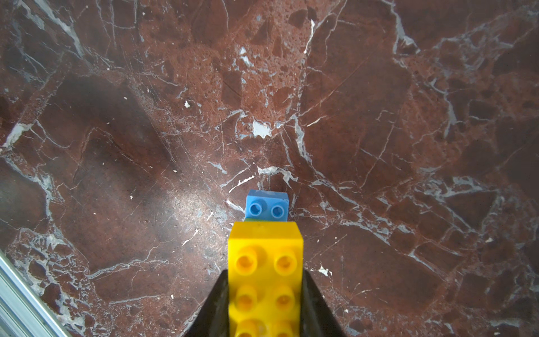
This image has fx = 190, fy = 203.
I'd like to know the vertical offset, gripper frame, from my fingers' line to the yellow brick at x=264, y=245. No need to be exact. Up 26 millimeters
